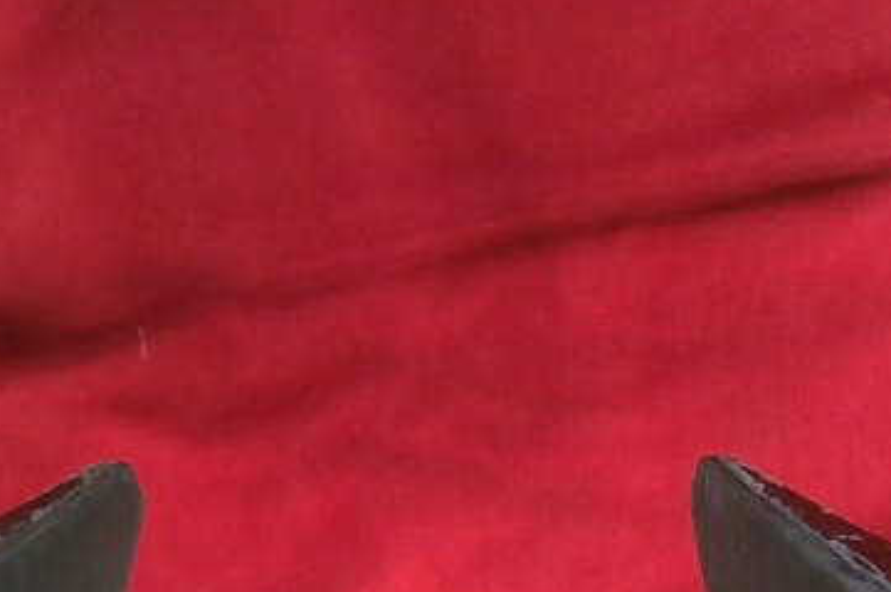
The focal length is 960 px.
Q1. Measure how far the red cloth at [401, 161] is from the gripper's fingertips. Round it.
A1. 7 centimetres.

